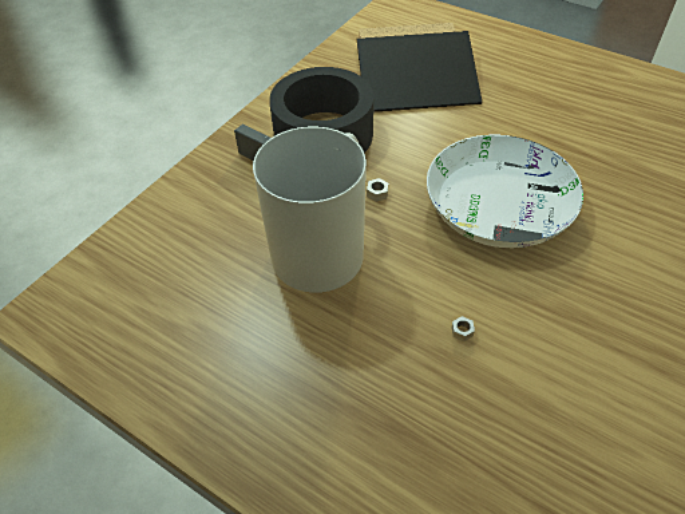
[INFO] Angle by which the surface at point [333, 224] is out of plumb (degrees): 1 degree
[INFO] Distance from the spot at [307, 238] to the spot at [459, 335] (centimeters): 14.2 cm
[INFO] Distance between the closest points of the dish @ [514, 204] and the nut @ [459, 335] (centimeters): 7.5 cm
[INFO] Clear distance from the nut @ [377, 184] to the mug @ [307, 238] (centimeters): 2.7 cm
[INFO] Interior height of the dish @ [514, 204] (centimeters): 2.2 cm
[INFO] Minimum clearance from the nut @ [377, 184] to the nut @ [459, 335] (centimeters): 15.1 cm
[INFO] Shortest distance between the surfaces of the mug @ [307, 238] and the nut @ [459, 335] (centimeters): 9.4 cm
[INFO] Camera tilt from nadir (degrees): 40 degrees
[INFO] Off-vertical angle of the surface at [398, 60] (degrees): 71 degrees
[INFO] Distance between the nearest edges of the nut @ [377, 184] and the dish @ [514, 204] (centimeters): 3.8 cm
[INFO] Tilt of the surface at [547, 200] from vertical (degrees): 90 degrees
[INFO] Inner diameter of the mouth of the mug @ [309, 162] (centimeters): 8.3 cm
